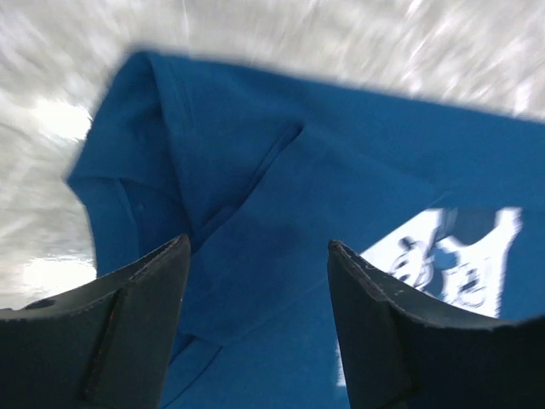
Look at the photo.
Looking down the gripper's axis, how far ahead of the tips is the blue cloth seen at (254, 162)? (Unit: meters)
0.072
